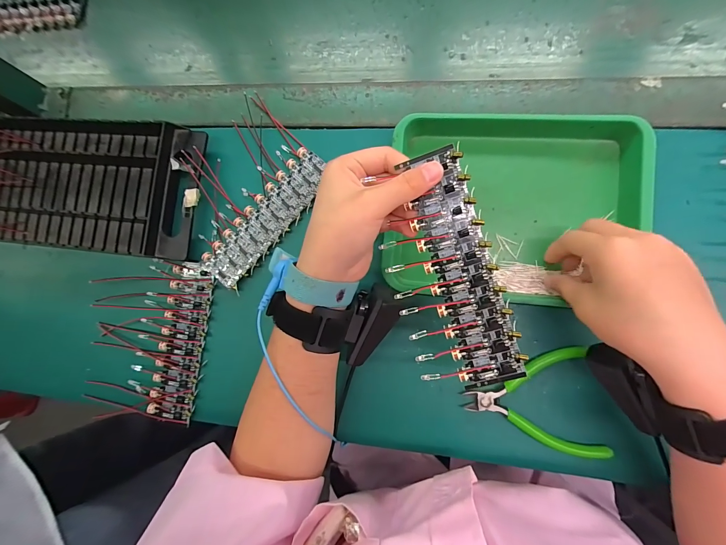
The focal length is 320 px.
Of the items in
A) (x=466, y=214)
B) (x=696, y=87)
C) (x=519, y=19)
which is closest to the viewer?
(x=466, y=214)

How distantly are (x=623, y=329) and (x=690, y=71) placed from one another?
278mm

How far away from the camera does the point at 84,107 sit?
0.373 metres

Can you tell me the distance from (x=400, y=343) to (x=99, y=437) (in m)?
0.756

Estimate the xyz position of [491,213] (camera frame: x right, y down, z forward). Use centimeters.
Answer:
(11.9, -5.5, 29.8)

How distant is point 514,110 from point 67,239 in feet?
1.607

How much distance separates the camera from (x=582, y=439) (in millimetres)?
271

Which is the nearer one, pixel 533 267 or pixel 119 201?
pixel 533 267

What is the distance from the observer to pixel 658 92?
0.290 meters

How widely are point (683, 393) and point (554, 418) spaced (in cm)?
10.9

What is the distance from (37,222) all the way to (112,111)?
151mm

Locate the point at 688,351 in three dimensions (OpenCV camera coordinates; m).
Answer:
(0.186, 0.045, 0.184)

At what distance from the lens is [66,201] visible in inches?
14.17

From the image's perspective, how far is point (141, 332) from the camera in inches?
13.10

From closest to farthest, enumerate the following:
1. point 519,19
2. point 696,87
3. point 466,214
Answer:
point 466,214 → point 696,87 → point 519,19

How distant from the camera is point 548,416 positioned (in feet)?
0.913

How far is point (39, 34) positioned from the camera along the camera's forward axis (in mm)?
400

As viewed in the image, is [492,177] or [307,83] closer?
[492,177]

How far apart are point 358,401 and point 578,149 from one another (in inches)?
11.87

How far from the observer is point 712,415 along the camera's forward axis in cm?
17.8

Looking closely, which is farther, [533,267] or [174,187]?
[174,187]

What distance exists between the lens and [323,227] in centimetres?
20.8

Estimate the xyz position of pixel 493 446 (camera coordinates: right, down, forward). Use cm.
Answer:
(11.5, 15.3, 28.5)
